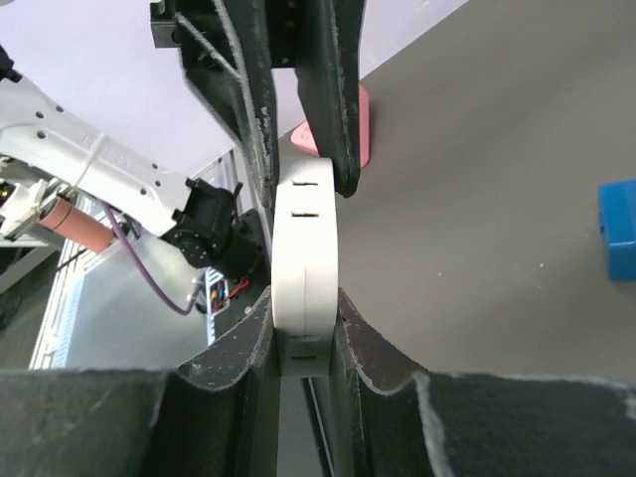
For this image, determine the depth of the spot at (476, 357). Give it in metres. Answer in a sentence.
From where the picture was taken, the spot at (476, 357) is about 0.342 metres away.

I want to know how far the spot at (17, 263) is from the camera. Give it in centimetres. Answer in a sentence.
In this image, the depth of the spot at (17, 263) is roughly 266.5 centimetres.

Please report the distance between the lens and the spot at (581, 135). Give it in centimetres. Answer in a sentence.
The distance between the lens and the spot at (581, 135) is 39.3 centimetres.

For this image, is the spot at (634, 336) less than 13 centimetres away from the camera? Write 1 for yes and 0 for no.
0

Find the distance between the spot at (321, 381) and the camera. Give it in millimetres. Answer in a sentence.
From the viewpoint of this photo, the spot at (321, 381) is 418 millimetres away.

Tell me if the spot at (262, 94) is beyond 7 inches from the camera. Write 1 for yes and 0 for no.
0

